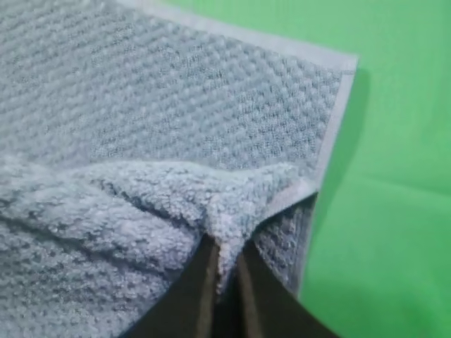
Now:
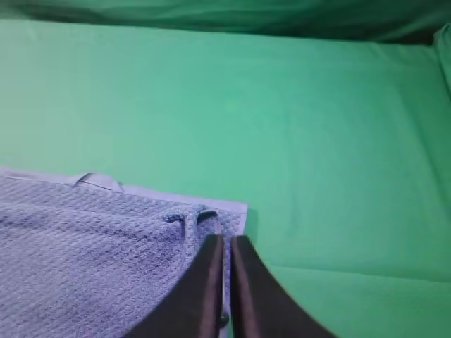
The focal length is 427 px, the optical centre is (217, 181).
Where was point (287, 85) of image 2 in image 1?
out of view
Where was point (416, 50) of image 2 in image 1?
out of view
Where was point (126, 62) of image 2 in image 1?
out of view
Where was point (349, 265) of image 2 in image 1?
out of view
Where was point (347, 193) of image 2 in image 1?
out of view
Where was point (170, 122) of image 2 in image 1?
out of view
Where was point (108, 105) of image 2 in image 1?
out of view
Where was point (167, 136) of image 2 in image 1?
out of view
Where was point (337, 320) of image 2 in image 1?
out of view
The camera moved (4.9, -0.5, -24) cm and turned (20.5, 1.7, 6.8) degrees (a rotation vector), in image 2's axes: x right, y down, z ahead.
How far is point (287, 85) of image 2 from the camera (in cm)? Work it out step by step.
In image 1: out of view, so can't triangulate
Depth ≈ 68.2 cm
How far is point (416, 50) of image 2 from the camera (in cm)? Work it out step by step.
In image 1: out of view, so can't triangulate
Depth ≈ 71.6 cm
